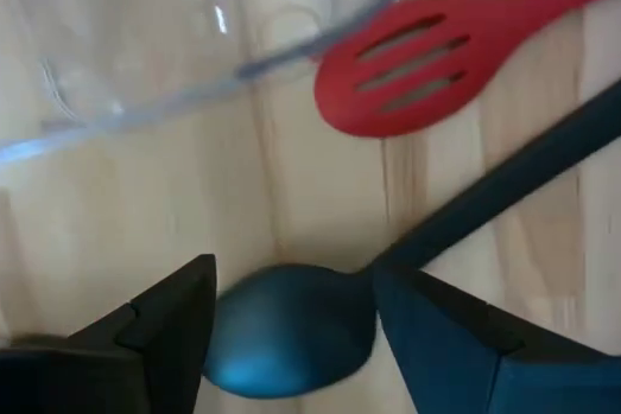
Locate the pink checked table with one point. Not found
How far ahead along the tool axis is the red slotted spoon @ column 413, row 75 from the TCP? 3.0 inches
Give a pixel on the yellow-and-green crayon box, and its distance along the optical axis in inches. Yellow-and-green crayon box not found
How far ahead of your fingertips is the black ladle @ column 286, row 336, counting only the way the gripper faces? 1.9 inches
